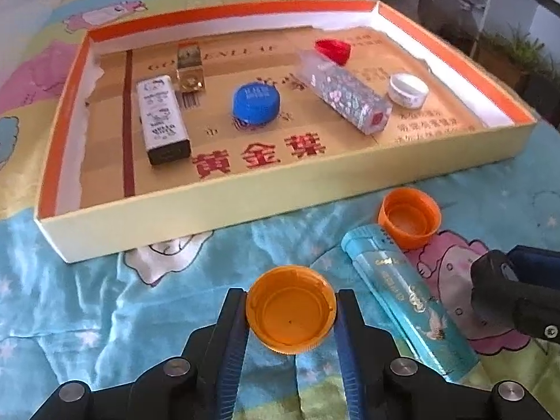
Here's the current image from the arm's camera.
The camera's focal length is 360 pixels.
**Question:** Confirm or deny: the orange cap is wider than 6 cm. True or false?
**Answer:** false

**Question:** How far is the shallow cardboard tray from me, looking through this camera?
**Answer:** 17.0 cm

**Question:** depth of the orange cap
**Answer:** 11.8 cm

